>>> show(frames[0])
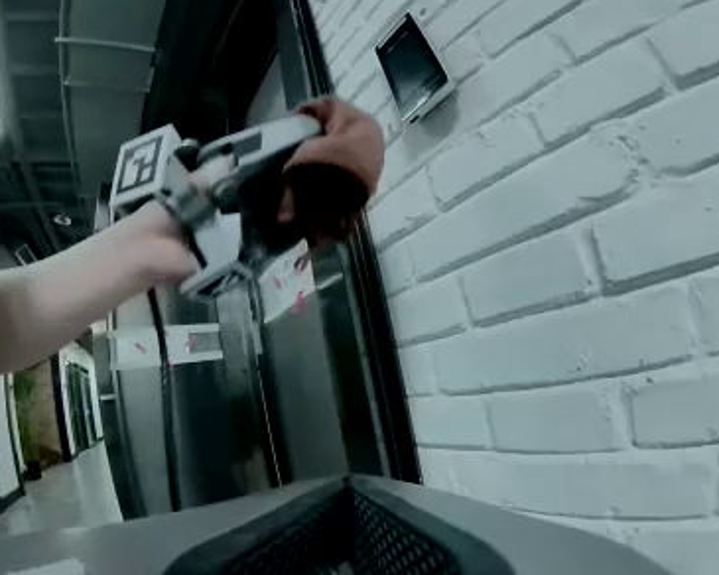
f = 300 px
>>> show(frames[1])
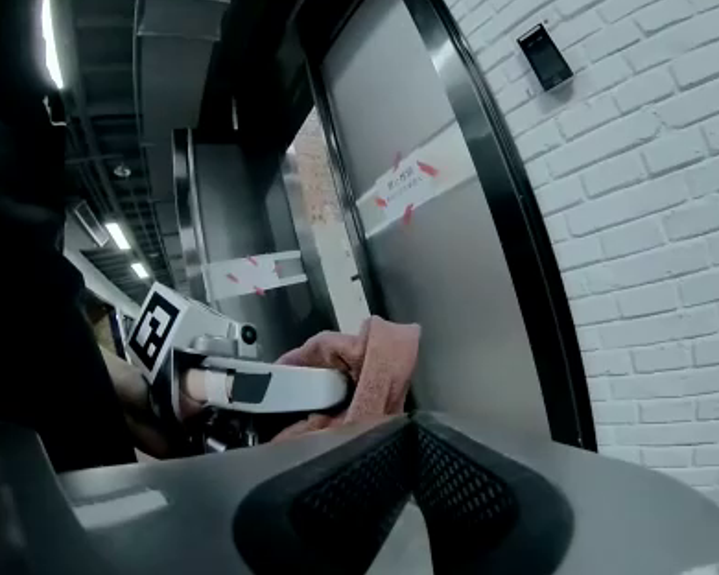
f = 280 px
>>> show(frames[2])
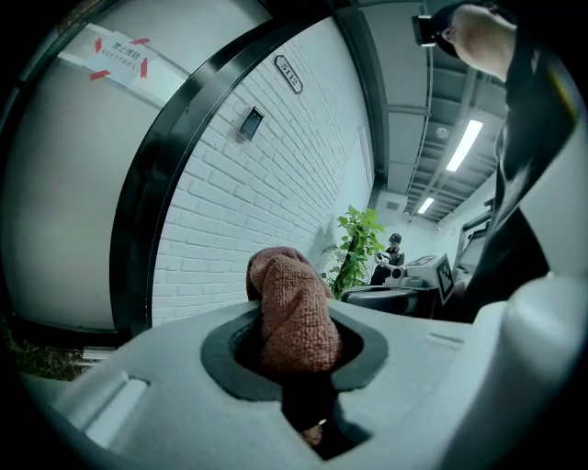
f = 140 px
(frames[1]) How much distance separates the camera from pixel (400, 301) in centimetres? 124.5 centimetres
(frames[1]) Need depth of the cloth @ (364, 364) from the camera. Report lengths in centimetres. 17.4 centimetres
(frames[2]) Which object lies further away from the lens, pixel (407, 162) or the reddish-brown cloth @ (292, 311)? Pixel (407, 162)
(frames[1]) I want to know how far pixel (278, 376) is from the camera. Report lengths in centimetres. 17.9 centimetres
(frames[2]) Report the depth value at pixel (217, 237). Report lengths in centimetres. 57.3 centimetres
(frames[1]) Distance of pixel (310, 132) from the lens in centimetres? 236.2 centimetres
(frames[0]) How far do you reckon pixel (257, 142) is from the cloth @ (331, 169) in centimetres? 6.6 centimetres
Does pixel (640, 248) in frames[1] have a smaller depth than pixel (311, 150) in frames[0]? No
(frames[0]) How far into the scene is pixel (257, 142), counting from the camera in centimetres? 23.0 centimetres
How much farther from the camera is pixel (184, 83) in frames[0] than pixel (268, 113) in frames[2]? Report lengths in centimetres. 104.5 centimetres
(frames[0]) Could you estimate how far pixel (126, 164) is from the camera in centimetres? 22.1 centimetres
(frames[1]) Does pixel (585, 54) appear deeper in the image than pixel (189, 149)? No
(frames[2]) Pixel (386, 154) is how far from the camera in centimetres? 243.5 centimetres
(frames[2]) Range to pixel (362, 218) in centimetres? 147.7 centimetres
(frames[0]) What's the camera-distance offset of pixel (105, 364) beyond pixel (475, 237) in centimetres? 109.1 centimetres
